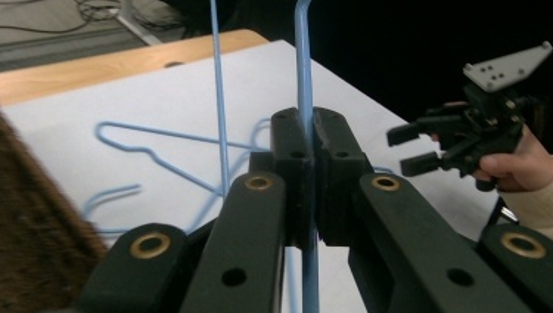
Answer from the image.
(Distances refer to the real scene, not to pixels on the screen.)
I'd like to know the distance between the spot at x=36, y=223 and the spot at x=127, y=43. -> Approx. 181.2 cm
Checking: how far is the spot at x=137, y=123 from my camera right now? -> Approx. 40.6 cm
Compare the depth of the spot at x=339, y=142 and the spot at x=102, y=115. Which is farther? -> The spot at x=102, y=115
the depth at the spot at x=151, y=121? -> Approx. 41.3 cm
